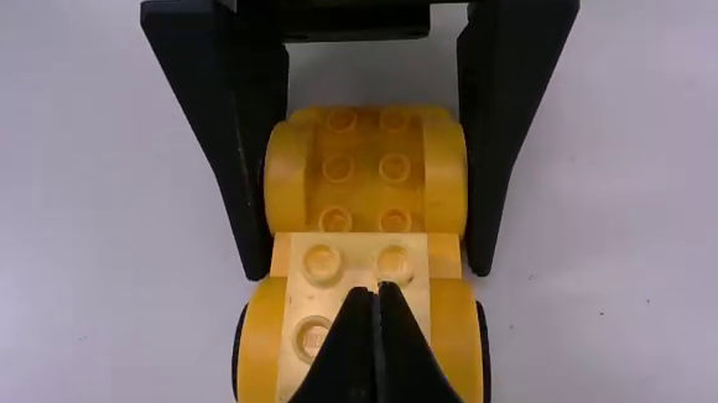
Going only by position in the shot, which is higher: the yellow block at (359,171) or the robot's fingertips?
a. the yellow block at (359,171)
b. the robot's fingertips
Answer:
a.
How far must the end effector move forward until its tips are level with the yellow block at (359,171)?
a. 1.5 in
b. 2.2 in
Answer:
a.
